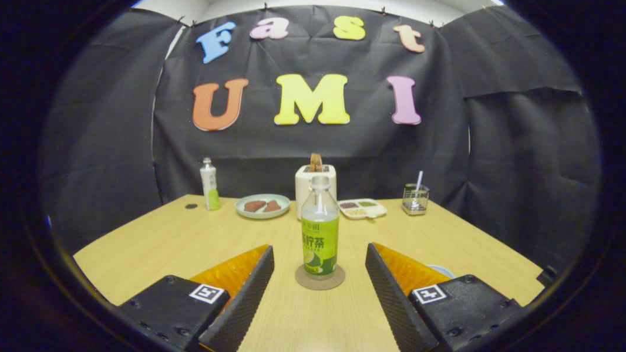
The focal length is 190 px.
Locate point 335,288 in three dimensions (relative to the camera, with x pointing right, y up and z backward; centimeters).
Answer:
(3.8, -23.0, -27.5)

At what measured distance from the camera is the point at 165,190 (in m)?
0.81

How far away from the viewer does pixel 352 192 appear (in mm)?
853

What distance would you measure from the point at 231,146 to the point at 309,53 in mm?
665

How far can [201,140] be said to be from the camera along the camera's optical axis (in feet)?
2.65

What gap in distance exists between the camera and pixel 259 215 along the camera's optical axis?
0.57 metres

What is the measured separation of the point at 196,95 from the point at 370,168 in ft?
3.27

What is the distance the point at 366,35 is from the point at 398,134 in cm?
69.2

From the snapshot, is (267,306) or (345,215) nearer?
(267,306)

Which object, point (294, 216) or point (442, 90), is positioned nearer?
point (294, 216)

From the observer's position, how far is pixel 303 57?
770mm

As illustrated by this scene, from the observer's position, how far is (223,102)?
0.80m

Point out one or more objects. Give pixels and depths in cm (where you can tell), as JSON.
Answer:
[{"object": "straw", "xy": [419, 180], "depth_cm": 62.8}, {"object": "round brown coaster", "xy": [320, 278], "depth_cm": 29.8}, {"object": "white toaster", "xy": [303, 185], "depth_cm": 55.0}, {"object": "clear bottle", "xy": [320, 227]}, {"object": "divided snack tray", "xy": [362, 209], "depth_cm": 62.6}, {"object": "wooden table", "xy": [171, 239], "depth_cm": 37.9}]

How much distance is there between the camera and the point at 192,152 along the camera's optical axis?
0.81 meters

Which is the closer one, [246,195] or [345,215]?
[345,215]

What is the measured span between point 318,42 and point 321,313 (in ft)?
3.86

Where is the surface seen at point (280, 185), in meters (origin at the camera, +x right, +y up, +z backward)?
(-0.146, -0.047, -0.843)

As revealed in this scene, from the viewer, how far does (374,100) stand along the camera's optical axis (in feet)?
2.57
